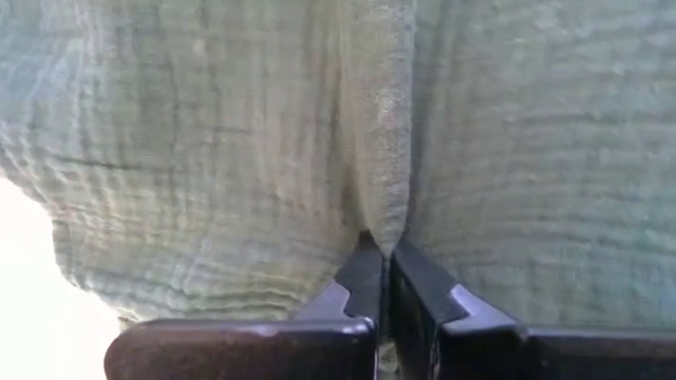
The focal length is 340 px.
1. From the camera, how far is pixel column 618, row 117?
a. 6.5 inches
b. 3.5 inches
b
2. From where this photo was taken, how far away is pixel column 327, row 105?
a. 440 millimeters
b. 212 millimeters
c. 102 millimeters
c
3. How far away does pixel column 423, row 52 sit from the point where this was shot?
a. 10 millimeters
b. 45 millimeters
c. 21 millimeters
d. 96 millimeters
d
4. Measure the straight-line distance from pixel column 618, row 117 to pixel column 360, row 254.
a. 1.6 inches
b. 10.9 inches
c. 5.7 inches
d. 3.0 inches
d
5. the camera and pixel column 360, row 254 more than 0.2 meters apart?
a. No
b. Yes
a
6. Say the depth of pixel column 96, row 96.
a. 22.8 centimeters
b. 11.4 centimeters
b
